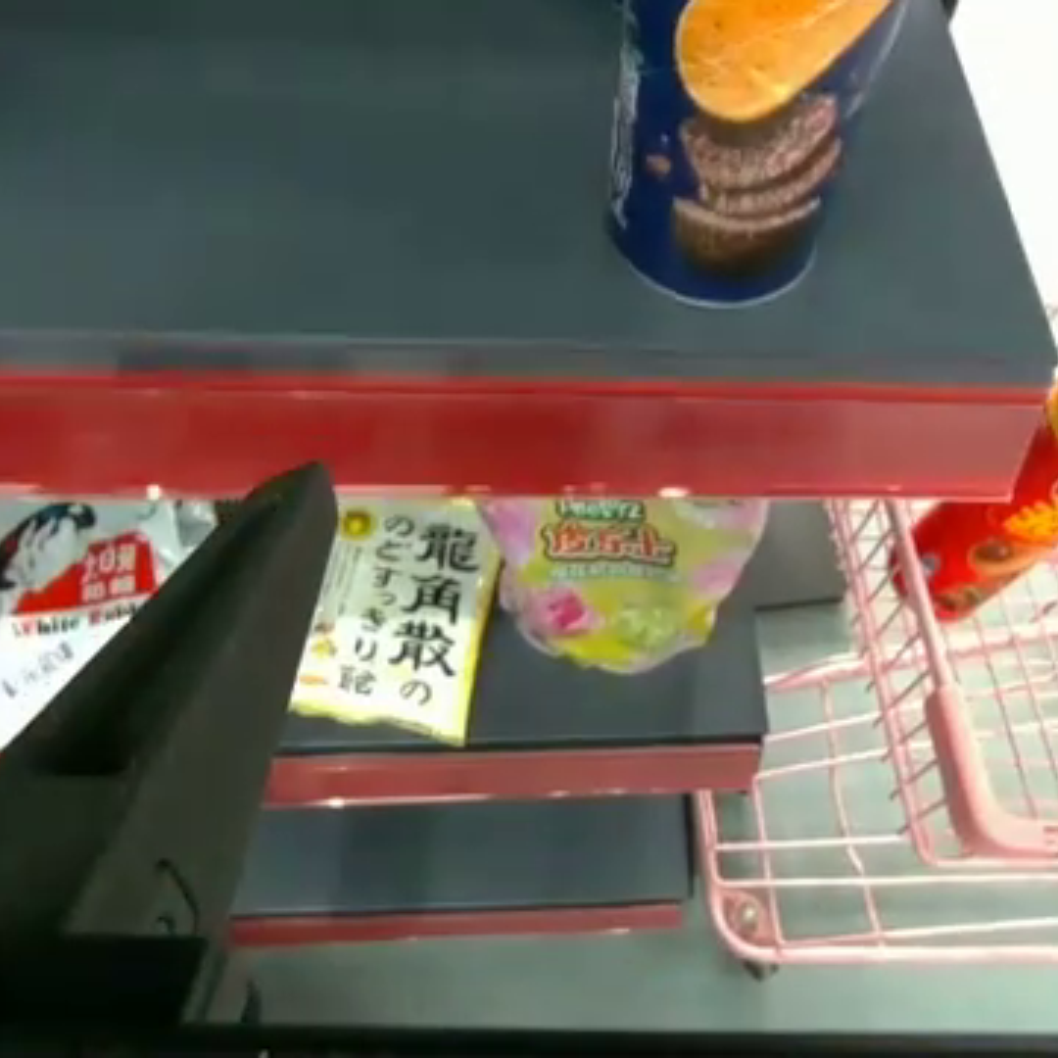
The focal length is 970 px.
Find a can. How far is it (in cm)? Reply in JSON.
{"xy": [742, 86], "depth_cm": 22.2}
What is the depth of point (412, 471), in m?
0.29
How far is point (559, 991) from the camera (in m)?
1.04
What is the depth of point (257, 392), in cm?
27.0
